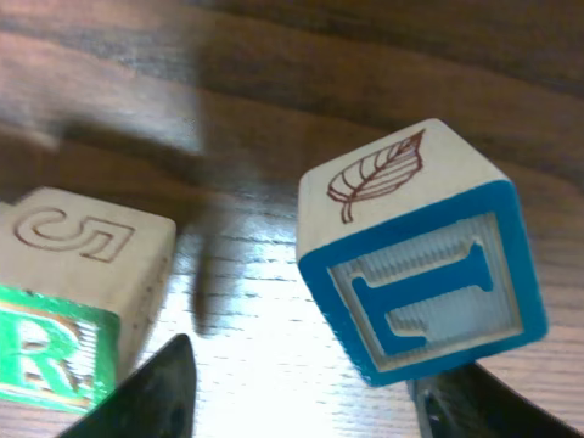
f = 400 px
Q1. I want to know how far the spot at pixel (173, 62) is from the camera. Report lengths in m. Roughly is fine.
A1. 0.07 m

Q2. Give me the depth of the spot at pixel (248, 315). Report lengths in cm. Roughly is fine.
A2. 10 cm

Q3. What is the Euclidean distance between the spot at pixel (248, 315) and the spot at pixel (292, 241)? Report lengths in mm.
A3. 24 mm

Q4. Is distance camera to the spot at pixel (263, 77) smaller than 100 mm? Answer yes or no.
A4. yes

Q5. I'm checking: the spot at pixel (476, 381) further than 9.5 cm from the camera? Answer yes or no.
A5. no

